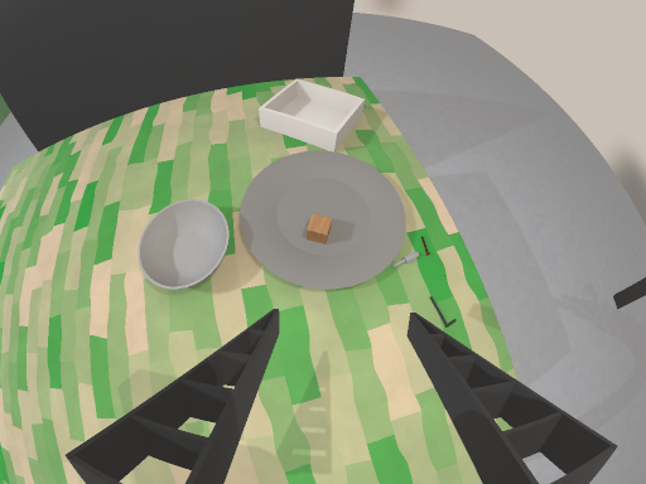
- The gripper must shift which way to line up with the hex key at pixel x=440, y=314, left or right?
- right
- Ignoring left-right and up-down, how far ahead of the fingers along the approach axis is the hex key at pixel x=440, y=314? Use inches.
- 6.2 inches
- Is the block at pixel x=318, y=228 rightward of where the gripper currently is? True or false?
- false
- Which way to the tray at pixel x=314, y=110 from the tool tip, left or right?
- left
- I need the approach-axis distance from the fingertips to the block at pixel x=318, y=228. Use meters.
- 0.181 meters
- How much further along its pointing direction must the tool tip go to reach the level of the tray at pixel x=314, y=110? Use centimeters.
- 36.4 centimeters
